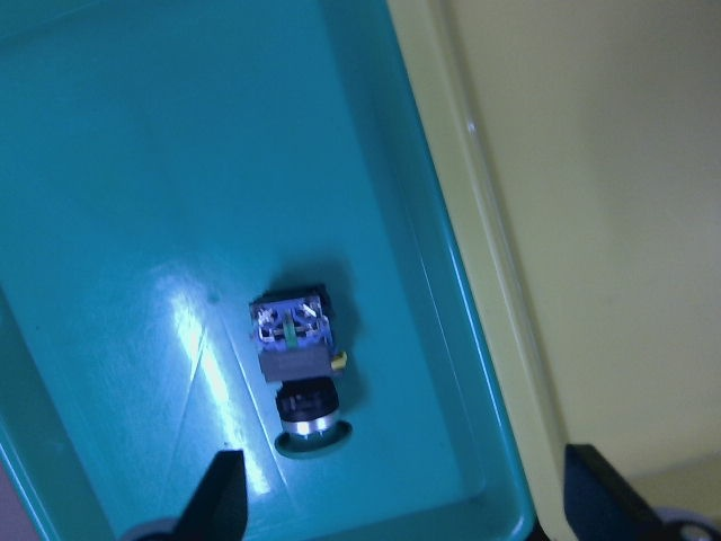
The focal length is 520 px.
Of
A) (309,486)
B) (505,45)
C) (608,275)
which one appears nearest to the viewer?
(505,45)

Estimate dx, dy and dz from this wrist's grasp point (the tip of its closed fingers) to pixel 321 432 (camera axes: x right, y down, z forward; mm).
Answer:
(-31, 18, 85)

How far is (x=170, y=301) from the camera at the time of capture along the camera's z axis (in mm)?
265

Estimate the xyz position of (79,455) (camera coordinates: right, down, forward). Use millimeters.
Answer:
(-155, 101, 286)

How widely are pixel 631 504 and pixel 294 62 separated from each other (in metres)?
0.212

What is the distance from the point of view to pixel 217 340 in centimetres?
26.9

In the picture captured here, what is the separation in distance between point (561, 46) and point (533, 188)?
0.063 meters

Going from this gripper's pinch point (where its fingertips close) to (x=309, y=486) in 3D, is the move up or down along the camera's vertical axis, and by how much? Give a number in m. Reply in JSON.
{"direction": "down", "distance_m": 0.060}

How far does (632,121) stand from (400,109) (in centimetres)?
10.8

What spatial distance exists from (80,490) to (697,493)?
1.060ft

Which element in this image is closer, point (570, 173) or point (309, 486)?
point (570, 173)

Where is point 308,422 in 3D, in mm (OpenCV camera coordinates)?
(-25, 70, 242)

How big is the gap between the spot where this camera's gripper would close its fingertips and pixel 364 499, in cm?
14.4

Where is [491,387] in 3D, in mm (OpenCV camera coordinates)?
(60, 54, 243)

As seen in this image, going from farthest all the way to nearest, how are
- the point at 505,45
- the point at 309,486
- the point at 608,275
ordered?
the point at 309,486 > the point at 608,275 > the point at 505,45

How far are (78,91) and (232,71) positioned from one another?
0.243 feet

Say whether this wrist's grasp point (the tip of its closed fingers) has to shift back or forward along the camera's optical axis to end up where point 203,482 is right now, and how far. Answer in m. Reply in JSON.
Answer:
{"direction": "back", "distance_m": 0.034}

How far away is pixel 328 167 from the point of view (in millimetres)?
249

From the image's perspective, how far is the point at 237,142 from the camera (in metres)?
0.248

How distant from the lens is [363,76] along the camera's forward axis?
0.239m

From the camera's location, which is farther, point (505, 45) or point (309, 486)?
point (309, 486)

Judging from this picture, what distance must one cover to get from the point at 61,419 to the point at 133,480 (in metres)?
0.051

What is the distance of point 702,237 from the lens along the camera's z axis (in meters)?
0.249

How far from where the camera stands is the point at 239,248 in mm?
259

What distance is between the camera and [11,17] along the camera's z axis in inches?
8.98

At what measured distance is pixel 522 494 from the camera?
25.6cm
